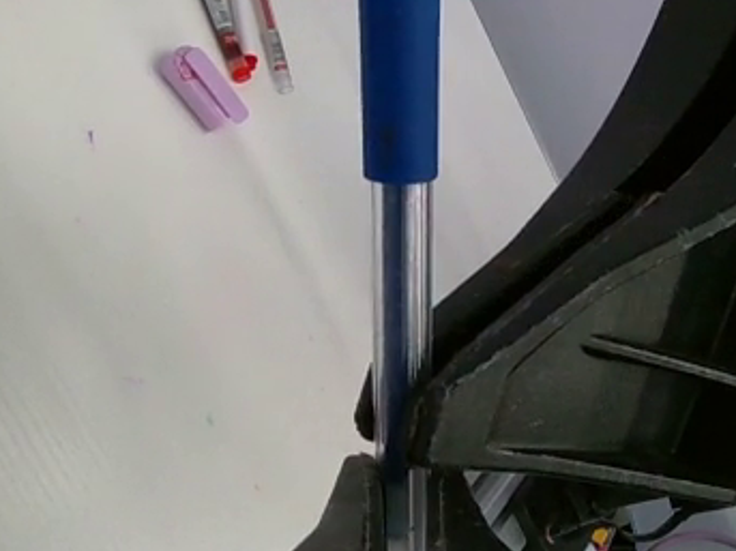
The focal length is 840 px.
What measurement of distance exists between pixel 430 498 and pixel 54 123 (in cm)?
30.6

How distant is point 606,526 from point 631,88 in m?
0.501

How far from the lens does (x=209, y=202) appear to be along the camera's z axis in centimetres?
42.2

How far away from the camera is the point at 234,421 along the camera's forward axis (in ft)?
1.254

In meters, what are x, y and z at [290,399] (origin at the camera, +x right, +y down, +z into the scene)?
(-0.038, 0.062, 0.414)

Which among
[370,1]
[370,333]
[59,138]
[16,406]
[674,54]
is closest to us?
[370,1]

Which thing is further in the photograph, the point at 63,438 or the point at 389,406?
the point at 63,438

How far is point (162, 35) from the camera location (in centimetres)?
44.2

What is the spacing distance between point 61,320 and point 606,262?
10.02 inches

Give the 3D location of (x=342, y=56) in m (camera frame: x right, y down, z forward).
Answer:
(-0.016, -0.141, 0.567)

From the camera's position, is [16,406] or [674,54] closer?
[674,54]

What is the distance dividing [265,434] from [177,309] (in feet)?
0.231

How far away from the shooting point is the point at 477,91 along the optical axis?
710 mm

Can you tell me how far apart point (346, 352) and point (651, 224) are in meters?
0.330

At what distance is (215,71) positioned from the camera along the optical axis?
43.6 centimetres

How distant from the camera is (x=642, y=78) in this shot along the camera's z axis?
0.576 ft

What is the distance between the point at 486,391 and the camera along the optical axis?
0.128m

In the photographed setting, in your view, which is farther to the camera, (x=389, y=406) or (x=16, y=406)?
(x=16, y=406)

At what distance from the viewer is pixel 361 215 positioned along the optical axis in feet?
1.704

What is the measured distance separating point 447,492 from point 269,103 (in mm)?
396

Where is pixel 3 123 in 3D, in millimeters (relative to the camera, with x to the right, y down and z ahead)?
(-144, -59, 350)

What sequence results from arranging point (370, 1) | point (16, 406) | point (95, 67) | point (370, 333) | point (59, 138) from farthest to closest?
point (370, 333) > point (95, 67) > point (59, 138) > point (16, 406) > point (370, 1)

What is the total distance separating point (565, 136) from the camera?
85.3 cm
